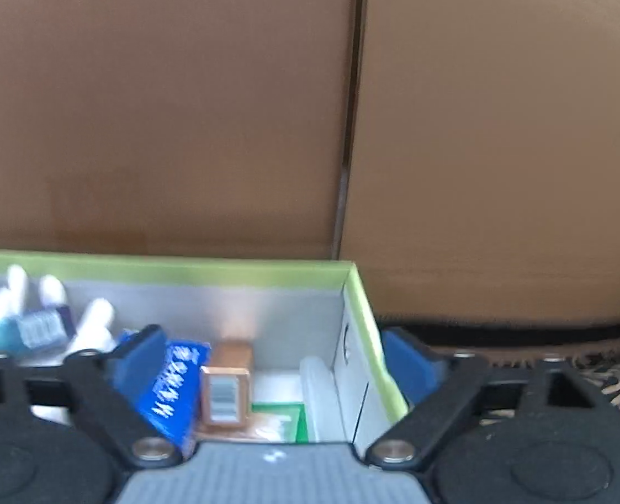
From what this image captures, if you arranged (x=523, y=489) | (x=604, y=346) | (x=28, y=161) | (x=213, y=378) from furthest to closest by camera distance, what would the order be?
(x=604, y=346), (x=28, y=161), (x=213, y=378), (x=523, y=489)

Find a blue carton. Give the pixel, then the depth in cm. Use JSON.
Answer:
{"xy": [173, 390], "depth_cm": 19.6}

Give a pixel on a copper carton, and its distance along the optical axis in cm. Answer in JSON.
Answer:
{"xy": [225, 390], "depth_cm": 19.5}

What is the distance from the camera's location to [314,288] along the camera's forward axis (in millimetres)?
249

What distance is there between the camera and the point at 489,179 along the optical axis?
254 millimetres

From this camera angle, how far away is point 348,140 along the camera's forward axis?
23.9cm

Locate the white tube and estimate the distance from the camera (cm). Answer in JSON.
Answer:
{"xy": [319, 392], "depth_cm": 24.2}

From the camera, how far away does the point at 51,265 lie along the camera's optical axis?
22.5cm

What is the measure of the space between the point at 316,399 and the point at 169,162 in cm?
16.9

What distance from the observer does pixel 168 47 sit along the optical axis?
0.663 ft

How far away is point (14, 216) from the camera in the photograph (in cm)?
23.0

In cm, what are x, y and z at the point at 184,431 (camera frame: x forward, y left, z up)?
(17.6, 5.8, -8.6)

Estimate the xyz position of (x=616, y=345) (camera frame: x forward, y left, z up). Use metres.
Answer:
(0.333, -0.322, -0.101)

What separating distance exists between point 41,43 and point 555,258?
39.7 centimetres

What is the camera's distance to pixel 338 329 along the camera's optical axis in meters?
0.261

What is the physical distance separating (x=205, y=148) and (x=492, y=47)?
0.189 m

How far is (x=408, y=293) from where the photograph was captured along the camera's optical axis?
290 millimetres

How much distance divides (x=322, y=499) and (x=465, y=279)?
267mm

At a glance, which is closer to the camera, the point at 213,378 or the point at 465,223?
the point at 213,378

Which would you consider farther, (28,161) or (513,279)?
(513,279)
